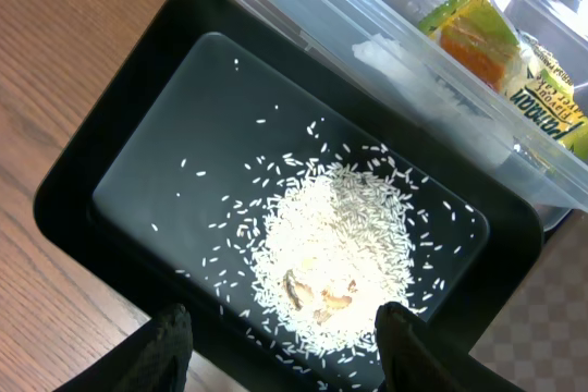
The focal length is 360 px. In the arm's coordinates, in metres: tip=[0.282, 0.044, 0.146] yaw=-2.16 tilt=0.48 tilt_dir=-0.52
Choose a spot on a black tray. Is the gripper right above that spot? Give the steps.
Black tray: pixel (101, 232)
Spot straight below the gripper: (285, 251)
Gap right in the picture: about -0.136 m
Gap up in the picture: about 0.010 m
Picture right, in the arm's axes = (cos(yaw), sin(yaw)) = (cos(-2.16), sin(-2.16)) = (-0.556, -0.831)
Picture up, in the arm's axes = (-sin(yaw), cos(yaw)) = (0.831, -0.556)
Move = gap right * picture right + gap up * picture up = -0.136 * (-0.556, -0.831) + 0.010 * (0.831, -0.556) = (0.084, 0.107) m
Goal = tip + move = (0.282, 0.044) + (0.084, 0.107) = (0.366, 0.151) m
Distance to move = sqrt(0.084^2 + 0.107^2) = 0.136 m
Lined up (within 0.02 m)? 0.136 >= 0.02, so no
